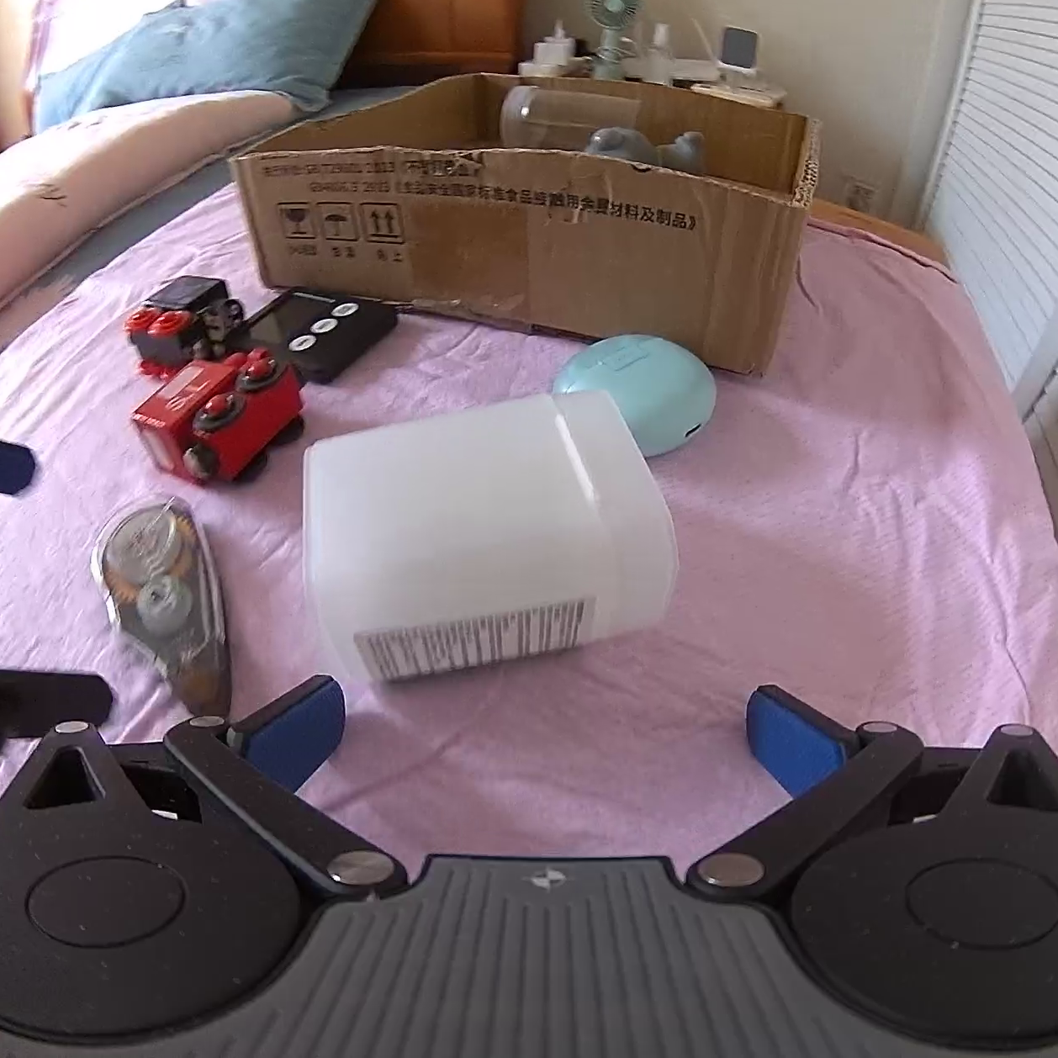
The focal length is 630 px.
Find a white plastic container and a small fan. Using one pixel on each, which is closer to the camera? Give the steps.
White plastic container: at (515, 528), depth ≈ 13.7 cm
Small fan: at (612, 15), depth ≈ 80.9 cm
Comparison: 13.7 < 80.9
Closer to the camera: white plastic container
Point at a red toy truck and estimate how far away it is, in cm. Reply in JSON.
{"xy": [211, 421], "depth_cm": 17.9}
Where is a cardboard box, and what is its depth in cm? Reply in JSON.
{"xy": [398, 202], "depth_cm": 22.1}
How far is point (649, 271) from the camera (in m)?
0.21
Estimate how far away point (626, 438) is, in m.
0.15
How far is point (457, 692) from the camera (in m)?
0.15
